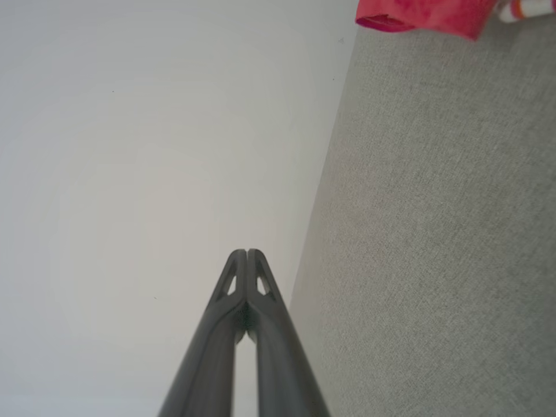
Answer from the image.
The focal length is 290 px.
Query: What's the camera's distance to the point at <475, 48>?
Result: 16.4 centimetres
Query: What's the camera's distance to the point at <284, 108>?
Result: 57.1 centimetres
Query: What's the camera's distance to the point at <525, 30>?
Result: 13.7 centimetres
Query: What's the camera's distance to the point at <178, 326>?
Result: 76.7 centimetres
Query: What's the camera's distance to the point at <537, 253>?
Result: 13.2 centimetres
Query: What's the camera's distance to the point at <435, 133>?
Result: 19.2 centimetres
